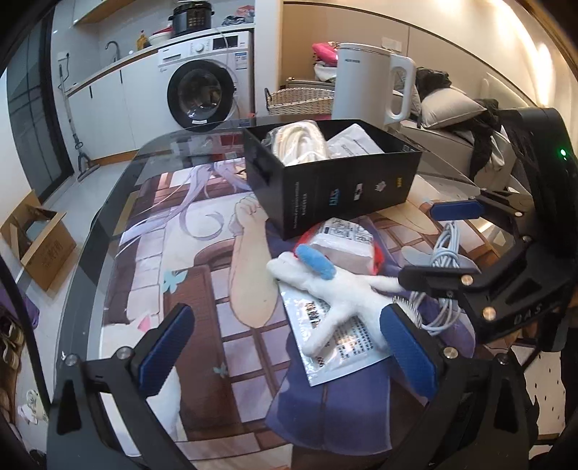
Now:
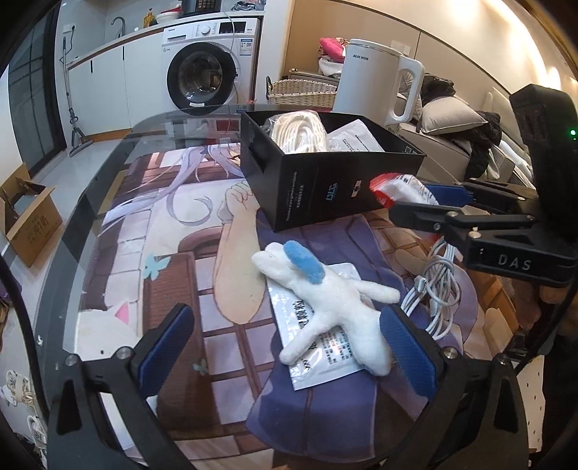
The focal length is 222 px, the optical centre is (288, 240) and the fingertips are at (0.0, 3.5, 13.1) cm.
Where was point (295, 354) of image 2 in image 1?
[309, 352]
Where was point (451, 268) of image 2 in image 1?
[456, 259]
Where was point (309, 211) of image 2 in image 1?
[314, 217]
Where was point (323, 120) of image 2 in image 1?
[322, 128]
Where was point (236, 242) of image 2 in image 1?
[248, 252]
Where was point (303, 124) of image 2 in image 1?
[303, 135]
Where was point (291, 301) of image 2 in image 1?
[303, 303]
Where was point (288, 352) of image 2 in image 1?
[303, 351]
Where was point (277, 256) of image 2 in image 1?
[289, 262]
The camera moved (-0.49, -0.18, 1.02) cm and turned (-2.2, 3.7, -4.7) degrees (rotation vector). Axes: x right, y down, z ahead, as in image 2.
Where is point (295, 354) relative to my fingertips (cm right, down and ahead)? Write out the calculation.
Same point in image 1: (309, 352)
Lens distortion: small
Without the rotation = (309, 352) rotated by (2.2, -3.7, 4.7) degrees = (286, 342)
Shift in y = 342 − 354 = -12 px
Pixels from centre = 342 − 240 = 102 px
Depth = (focal length × move down − pixels from centre × move ahead) / shift = (222 × (-0.18) − 102 × 1.02) / (-12) = (-39.96 − 104.04) / (-12) = -144 / (-12) = 12.0 cm
Right of the camera ≈ 0.4 cm
Down from the camera ≈ 6.8 cm
From the fingertips = (right, down, depth) − fingertips = (0.4, 6.8, 12.0) − (0.0, 3.5, 13.1) = (0.4, 3.3, -1.1) cm
Would closing now pinch that exact spot? no
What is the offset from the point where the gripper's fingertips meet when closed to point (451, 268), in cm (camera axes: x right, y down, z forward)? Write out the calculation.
Same point in image 1: (456, 259)
Lens distortion: too large to triangulate
Estimated depth ≈ 14.9 cm
Right of the camera ≈ 13.7 cm
Down from the camera ≈ 2.4 cm
From the fingertips = (right, down, depth) − fingertips = (13.7, 2.4, 14.9) − (0.0, 3.5, 13.1) = (13.7, -1.1, 1.8) cm
Would closing now pinch that exact spot? no
